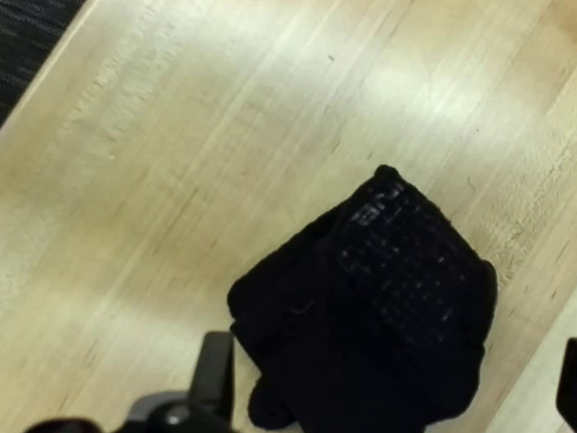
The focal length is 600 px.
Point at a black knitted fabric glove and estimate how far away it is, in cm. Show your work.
Position in the image: (364, 305)
Endpoints: (299, 422), (440, 212)
Size in the image = sqrt((440 - 299)^2 + (422 - 212)^2) = 253 px
Real size ≈ 10.4 cm
Depth = focal length * real size / size in the image = 600 * 10.4 / 253 = 24.7 cm
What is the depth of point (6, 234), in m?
0.276
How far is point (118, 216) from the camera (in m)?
0.275
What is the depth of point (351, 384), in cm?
24.2
